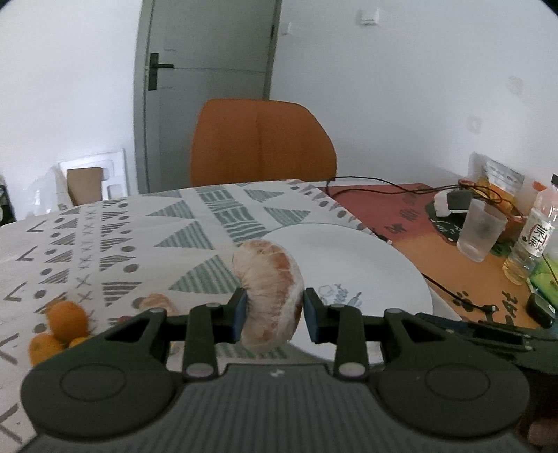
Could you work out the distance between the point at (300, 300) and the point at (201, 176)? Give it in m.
0.563 m
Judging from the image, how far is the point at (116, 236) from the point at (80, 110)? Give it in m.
1.380 m
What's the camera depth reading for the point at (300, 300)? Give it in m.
0.134 m
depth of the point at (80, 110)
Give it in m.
1.059 m
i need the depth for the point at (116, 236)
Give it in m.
0.315 m
